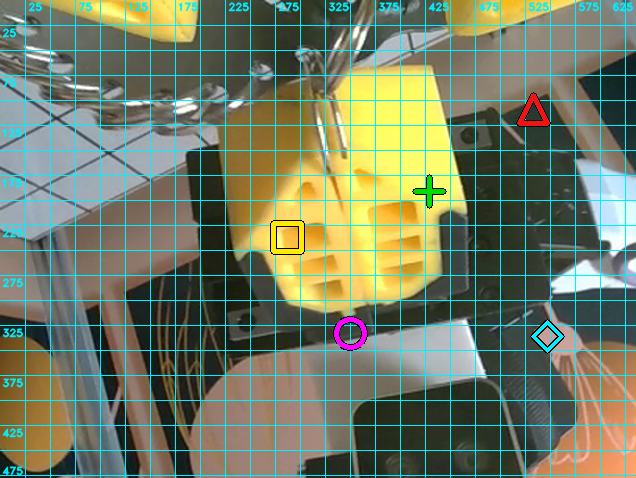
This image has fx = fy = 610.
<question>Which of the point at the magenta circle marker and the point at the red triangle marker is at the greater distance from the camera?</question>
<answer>the point at the red triangle marker</answer>
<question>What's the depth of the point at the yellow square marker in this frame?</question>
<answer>13.5 centimetres</answer>
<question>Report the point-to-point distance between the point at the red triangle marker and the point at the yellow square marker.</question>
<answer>75.3 centimetres</answer>
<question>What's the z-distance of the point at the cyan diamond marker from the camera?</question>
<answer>73.2 centimetres</answer>
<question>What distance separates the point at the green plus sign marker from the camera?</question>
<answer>12.1 centimetres</answer>
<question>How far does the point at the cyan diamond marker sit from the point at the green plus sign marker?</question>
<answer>67.4 centimetres</answer>
